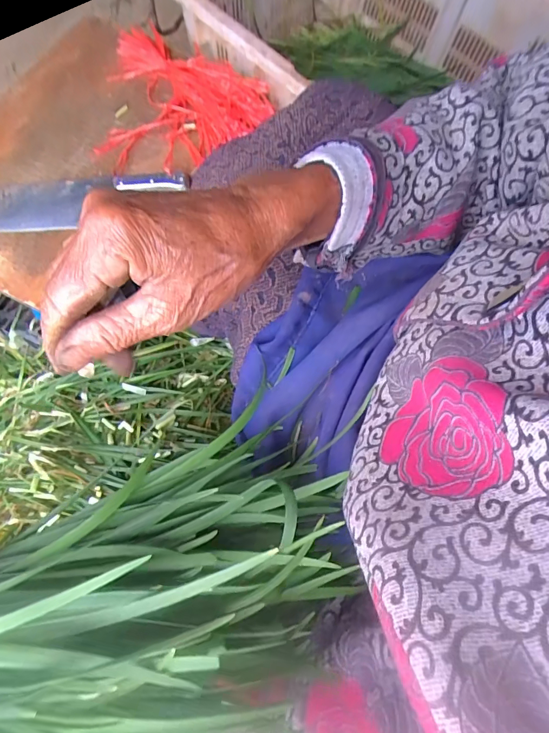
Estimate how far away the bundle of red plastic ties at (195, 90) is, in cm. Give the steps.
Edge pixels: (94, 150), (274, 108)
Physical size ≈ 30.3 cm
Size in the image = √((274 - 94)² + (150 - 108)²) = 185 px
Focal length ≈ 430 px
Depth = focal length × physical size / size in the image = 430 × 30.3 / 185 = 70.4 cm
